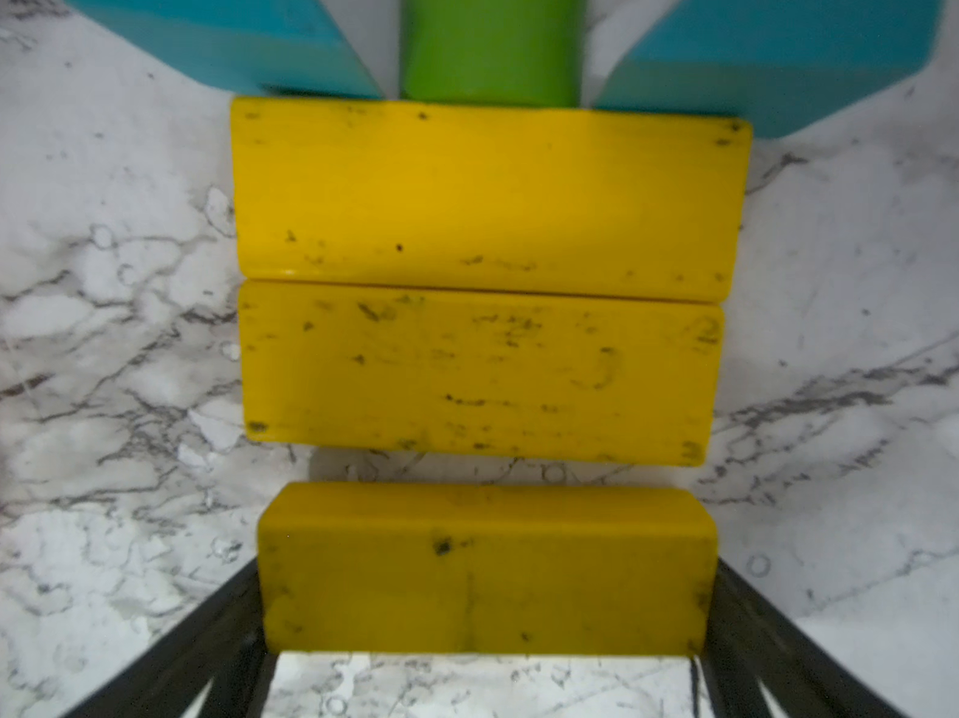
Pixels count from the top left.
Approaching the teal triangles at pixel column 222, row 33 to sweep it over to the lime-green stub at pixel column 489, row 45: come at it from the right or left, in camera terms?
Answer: left
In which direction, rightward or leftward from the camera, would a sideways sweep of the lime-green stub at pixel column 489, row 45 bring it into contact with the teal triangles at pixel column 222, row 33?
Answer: leftward
